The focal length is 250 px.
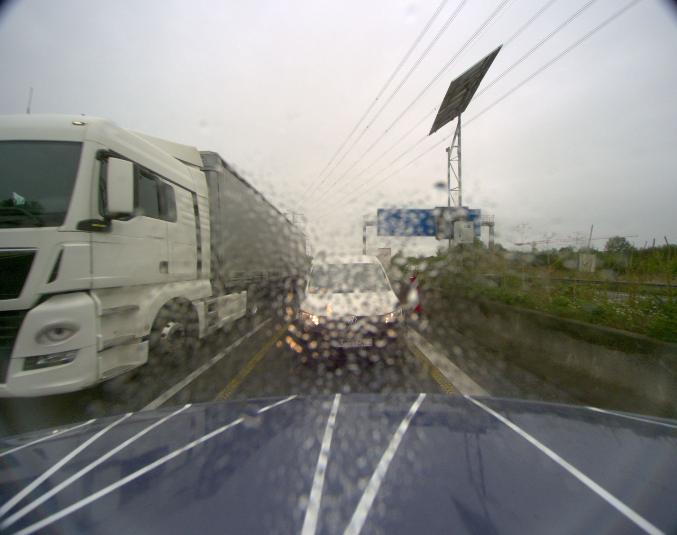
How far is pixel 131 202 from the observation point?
2839 millimetres

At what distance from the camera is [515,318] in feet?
12.9

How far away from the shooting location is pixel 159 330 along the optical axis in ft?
11.9

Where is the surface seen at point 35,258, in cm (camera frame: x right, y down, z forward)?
(-296, -9, 245)

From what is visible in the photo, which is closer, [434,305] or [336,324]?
[336,324]

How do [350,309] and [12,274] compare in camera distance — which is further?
[350,309]

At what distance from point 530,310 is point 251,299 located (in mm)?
6476

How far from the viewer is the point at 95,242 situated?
105 inches

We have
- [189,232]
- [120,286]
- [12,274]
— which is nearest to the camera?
[12,274]

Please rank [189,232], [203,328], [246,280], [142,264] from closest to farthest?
[142,264] → [189,232] → [203,328] → [246,280]

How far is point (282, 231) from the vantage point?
11.3m

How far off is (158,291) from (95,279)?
0.91 metres

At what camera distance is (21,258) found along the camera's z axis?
2440mm

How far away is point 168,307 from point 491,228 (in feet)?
148

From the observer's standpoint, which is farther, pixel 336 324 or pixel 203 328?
pixel 203 328

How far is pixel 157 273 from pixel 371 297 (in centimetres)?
334

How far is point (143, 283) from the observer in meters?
3.34

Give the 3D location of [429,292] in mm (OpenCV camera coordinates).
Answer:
(2801, 772, 7666)

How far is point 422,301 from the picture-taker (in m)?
7.88

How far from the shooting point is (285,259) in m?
11.8

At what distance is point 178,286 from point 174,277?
0.57 feet

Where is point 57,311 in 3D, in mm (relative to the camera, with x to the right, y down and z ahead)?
(-2845, 441, 2530)

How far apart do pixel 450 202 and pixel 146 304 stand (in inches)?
333
